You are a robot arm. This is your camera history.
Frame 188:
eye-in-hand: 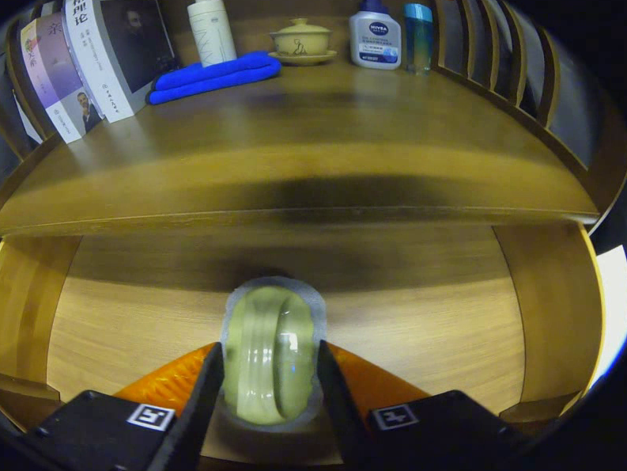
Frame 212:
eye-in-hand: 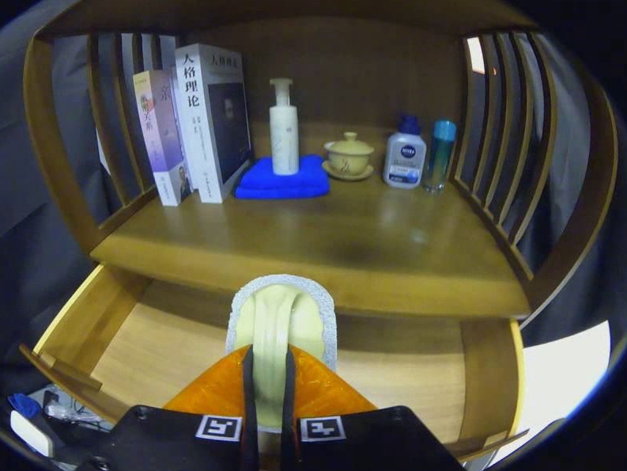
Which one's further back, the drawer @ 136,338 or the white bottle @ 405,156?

The white bottle

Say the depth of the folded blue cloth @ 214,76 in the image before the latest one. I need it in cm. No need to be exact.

19 cm

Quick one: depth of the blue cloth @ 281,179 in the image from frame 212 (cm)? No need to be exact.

36 cm

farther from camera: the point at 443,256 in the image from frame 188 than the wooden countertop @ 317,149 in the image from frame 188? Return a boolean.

True

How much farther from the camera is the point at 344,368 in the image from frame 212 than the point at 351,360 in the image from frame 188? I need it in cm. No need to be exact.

14 cm

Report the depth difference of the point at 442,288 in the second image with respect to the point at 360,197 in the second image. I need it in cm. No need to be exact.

-15 cm

